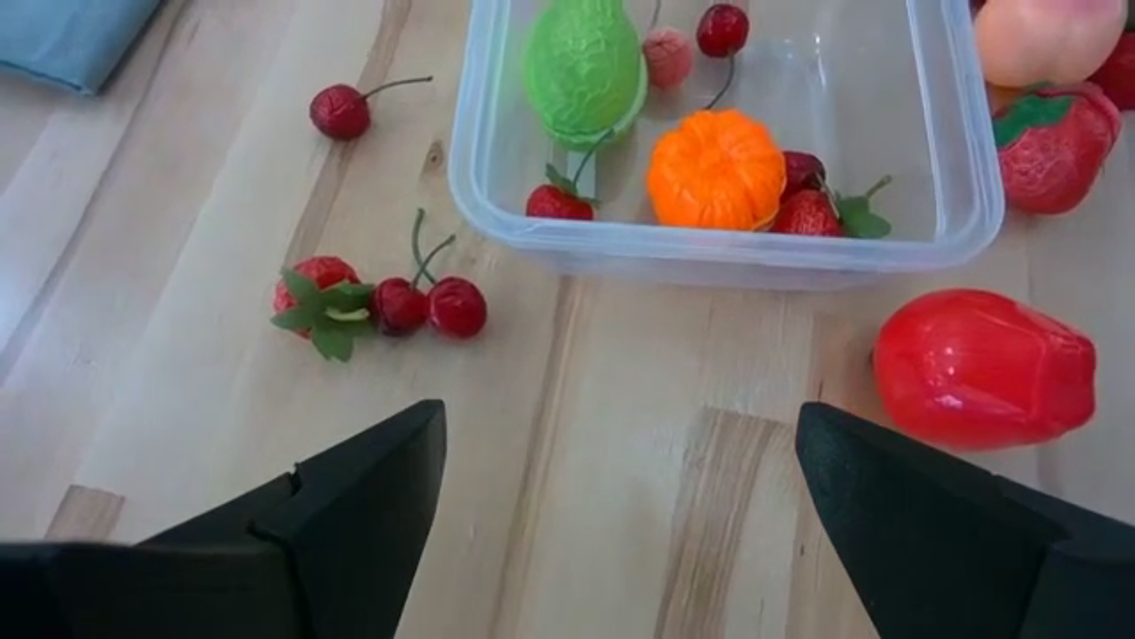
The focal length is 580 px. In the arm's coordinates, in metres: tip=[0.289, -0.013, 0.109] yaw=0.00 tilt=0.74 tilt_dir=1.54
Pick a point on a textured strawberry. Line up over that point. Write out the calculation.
Textured strawberry: pixel (1057, 126)
Spot straight below the gripper: (593, 491)
Gap right in the image ~ 0.178 m
Gap up in the image ~ 0.129 m
Image right, in the arm's axes = (cos(yaw), sin(yaw)) = (cos(0.00), sin(0.00)) = (1.000, 0.000)
Image up, in the arm's axes = (-sin(yaw), cos(yaw)) = (0.000, 1.000)
Move = gap right * image right + gap up * image up = 0.178 * (1.000, 0.000) + 0.129 * (0.000, 1.000) = (0.178, 0.129) m
New position = tip + move = (0.289, -0.013) + (0.178, 0.129) = (0.467, 0.116) m
Distance to move = sqrt(0.178**2 + 0.129**2) = 0.220 m
Already lined up (within 0.02 m)? 0.220 >= 0.02, so no
